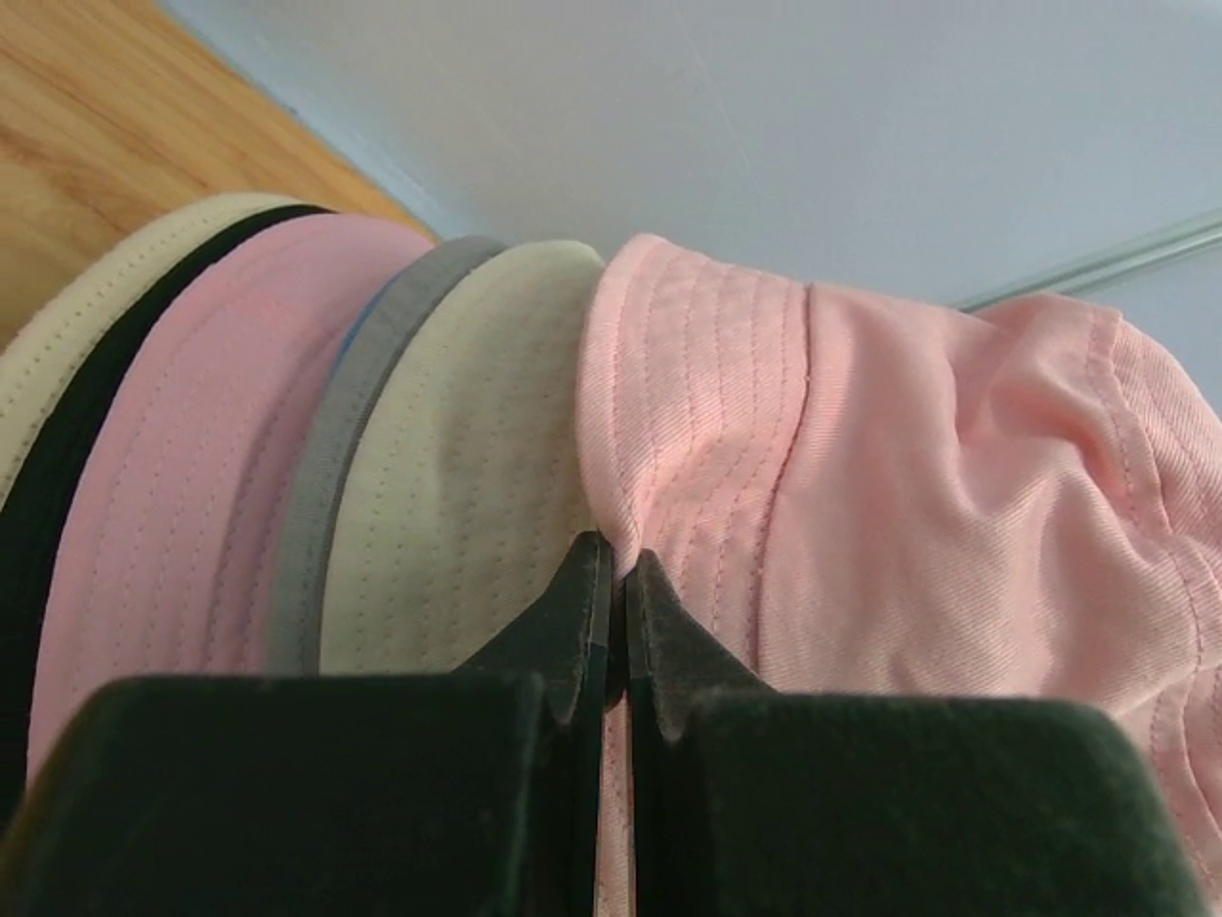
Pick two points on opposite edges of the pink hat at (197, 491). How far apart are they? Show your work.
Real span ≈ 3.5 cm
Endpoints: (94, 450), (279, 524)
Span in pixels = sqrt((279 - 94)^2 + (524 - 450)^2) = 199 px
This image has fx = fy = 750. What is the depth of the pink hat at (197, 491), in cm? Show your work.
Distance from the camera = focal length * real span / span in pixels = 750 * 3.5 / 199 = 13.2 cm
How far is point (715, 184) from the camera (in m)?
0.629
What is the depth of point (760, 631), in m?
0.147
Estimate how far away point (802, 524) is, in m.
0.160
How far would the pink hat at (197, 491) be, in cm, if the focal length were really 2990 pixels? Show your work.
Distance from the camera = focal length * real span / span in pixels = 2990 * 3.5 / 199 = 52.6 cm
